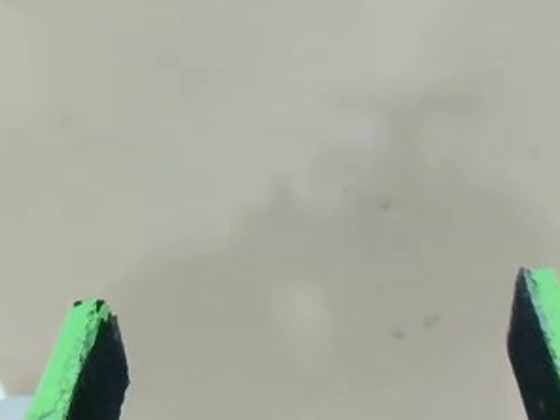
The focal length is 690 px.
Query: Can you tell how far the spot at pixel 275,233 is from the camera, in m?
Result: 0.418m
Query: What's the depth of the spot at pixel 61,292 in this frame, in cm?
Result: 43.2cm
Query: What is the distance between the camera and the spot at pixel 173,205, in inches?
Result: 16.6in
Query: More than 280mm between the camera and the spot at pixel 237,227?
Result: Yep
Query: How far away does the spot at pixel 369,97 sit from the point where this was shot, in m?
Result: 0.405m
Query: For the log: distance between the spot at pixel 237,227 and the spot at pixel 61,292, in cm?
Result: 12.6cm
